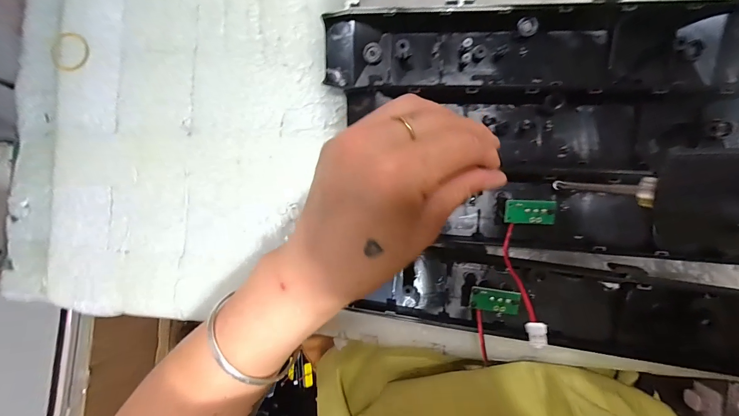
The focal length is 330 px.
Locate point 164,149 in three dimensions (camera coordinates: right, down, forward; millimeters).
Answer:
(-162, -46, 260)

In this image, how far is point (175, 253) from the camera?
0.848 feet

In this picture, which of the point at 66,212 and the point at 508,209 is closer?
the point at 508,209

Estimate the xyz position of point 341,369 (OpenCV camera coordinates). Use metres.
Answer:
(-0.030, 0.170, 0.347)

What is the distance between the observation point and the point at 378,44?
0.237 meters

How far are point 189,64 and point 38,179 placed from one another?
0.155 metres

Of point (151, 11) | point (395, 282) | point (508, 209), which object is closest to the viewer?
point (508, 209)

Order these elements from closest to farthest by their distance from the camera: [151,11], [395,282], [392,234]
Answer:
[392,234], [395,282], [151,11]

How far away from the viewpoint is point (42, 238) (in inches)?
10.70

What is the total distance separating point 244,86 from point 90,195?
0.498 feet

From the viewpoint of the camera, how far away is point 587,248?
216mm

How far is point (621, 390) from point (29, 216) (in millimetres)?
469

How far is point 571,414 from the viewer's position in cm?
17.4

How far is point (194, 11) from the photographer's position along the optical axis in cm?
25.6

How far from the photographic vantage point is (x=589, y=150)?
0.737 feet

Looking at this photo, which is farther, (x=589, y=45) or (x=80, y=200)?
(x=80, y=200)

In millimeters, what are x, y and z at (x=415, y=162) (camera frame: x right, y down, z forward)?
(18, -18, 130)

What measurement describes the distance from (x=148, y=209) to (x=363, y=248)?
211 mm

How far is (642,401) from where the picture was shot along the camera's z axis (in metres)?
0.231

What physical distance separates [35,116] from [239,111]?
0.171m

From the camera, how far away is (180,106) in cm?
25.8

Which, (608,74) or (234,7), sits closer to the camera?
(608,74)

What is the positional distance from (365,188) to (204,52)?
212 mm
